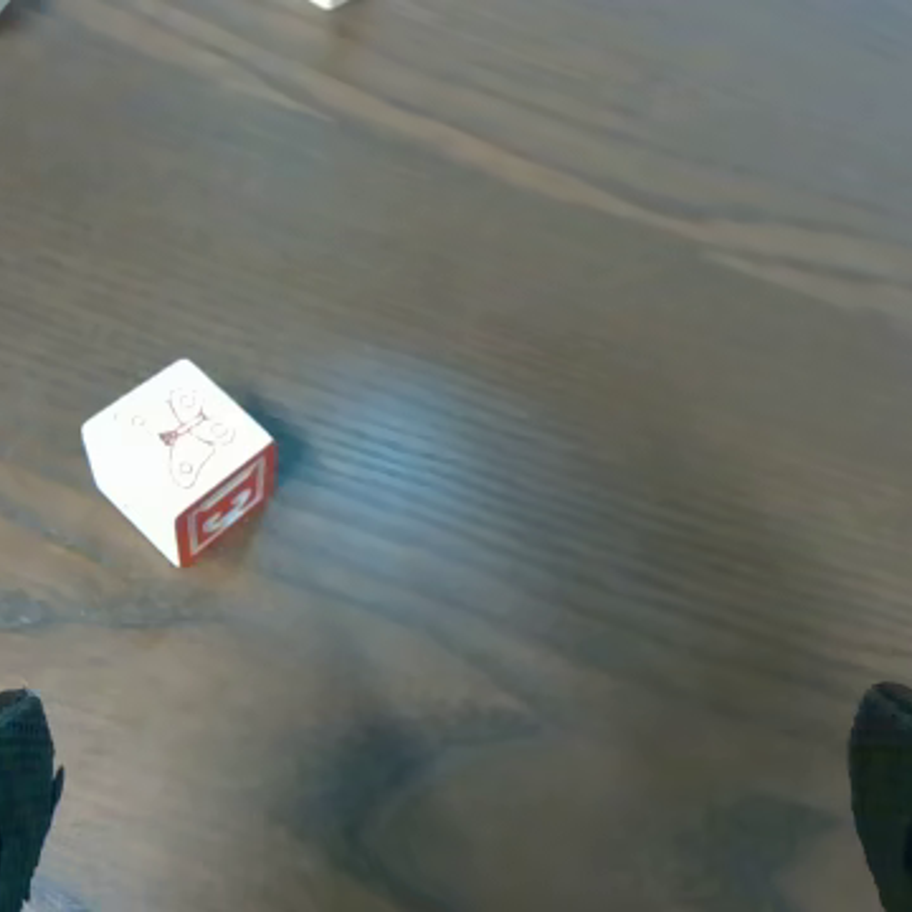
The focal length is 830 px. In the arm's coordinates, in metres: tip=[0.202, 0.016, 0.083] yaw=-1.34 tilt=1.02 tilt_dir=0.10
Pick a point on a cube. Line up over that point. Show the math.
Cube: pixel (178, 447)
Going straight down, the gripper lands at: (344, 854)
Gap right in the image: about -0.045 m
Gap up in the image: about 0.076 m
Image right, in the arm's axes = (cos(yaw), sin(yaw)) = (cos(-1.34), sin(-1.34)) = (0.229, -0.973)
Image up, in the arm's axes = (-sin(yaw), cos(yaw)) = (0.973, 0.229)
Move = gap right * image right + gap up * image up = -0.045 * (0.229, -0.973) + 0.076 * (0.973, 0.229) = (0.064, 0.061) m
Goal = tip + move = (0.202, 0.016) + (0.064, 0.061) = (0.266, 0.077) m
Length of the move = sqrt(0.064^2 + 0.061^2) = 0.088 m
Lined up before moving (within 0.02 m)? 0.088 >= 0.02, so no
